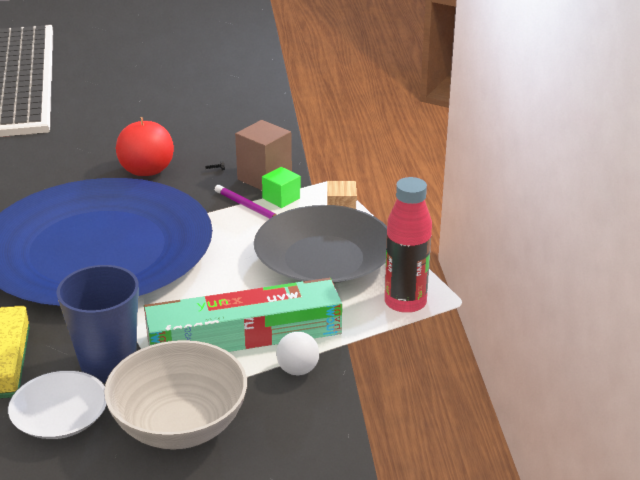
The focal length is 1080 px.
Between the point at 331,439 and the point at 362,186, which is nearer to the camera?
the point at 331,439

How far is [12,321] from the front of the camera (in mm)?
1081

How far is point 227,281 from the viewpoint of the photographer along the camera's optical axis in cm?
118.5

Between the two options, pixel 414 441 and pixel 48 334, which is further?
pixel 414 441

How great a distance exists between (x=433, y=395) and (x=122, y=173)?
82.1 cm

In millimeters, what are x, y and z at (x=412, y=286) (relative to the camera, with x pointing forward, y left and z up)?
(1119, -96, -48)

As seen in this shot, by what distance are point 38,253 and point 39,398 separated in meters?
0.252

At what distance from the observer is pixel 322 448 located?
972 mm

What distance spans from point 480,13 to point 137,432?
45.26 inches

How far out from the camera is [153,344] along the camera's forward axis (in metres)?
1.054

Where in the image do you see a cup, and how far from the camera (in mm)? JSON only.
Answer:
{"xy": [104, 327], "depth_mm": 999}

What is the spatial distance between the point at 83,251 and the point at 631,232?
0.626 m

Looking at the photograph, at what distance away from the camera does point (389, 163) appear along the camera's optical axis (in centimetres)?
267.1

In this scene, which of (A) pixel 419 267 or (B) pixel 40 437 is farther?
(A) pixel 419 267

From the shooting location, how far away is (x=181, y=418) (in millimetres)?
997

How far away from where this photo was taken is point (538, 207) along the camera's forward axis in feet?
5.213

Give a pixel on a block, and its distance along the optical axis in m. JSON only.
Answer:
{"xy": [262, 152], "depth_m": 1.316}

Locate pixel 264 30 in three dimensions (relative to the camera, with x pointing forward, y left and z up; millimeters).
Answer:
(1776, 91, 343)

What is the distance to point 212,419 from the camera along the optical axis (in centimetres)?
99.5
